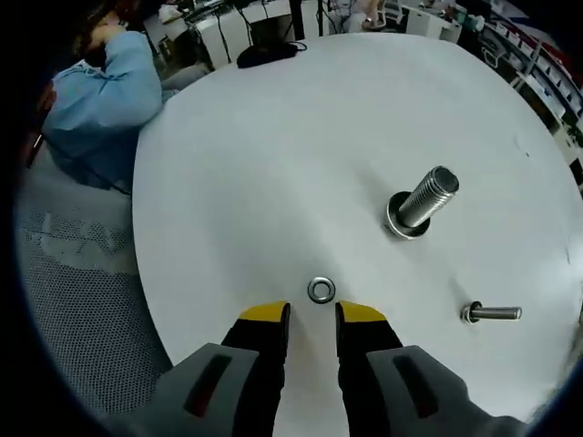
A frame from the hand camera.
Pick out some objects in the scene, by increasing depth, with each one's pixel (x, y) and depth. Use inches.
- large silver bolt: [408, 214], 4.4 in
- silver metal washer: [317, 280], 5.1 in

